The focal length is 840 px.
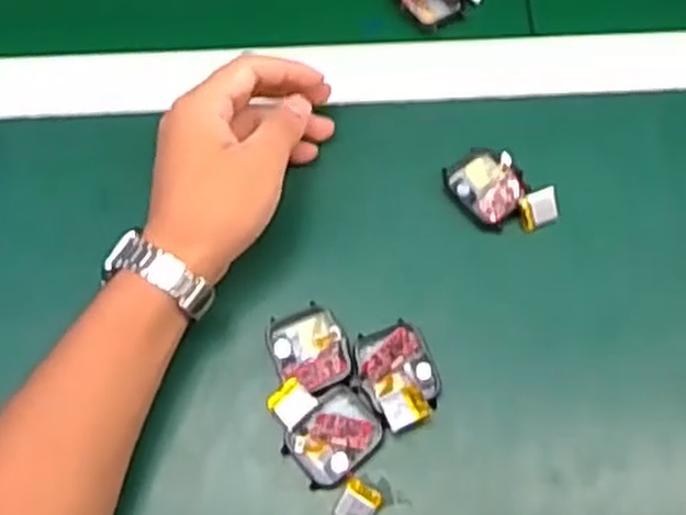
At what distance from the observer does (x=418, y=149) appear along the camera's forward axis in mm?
481

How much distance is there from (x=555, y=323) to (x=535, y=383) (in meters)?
0.036

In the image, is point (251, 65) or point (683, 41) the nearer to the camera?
point (251, 65)

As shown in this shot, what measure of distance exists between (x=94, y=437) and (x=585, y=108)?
320mm

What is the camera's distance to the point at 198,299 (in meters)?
0.413

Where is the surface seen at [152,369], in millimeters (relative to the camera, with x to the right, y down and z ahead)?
(-91, 53, 410)

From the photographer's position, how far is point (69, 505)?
1.241ft

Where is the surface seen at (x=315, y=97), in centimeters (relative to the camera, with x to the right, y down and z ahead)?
(-1.5, -9.0, 46.7)

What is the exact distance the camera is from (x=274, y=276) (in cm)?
45.6

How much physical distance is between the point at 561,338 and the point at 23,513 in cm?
27.0

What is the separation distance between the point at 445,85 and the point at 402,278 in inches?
4.92

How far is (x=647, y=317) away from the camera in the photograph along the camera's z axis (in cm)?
44.9

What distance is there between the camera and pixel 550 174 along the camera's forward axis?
0.468m

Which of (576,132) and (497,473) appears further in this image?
(576,132)

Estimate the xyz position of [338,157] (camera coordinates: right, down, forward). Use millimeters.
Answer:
(-2, -58, 482)

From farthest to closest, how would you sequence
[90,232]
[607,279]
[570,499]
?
1. [90,232]
2. [607,279]
3. [570,499]

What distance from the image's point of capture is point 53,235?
1.635 feet

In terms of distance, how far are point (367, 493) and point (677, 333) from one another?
18.6 centimetres

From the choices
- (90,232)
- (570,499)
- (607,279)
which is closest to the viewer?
(570,499)

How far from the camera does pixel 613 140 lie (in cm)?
47.7

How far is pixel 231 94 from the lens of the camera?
1.414 feet

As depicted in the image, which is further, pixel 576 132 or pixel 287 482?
pixel 576 132

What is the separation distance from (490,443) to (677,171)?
7.50 inches
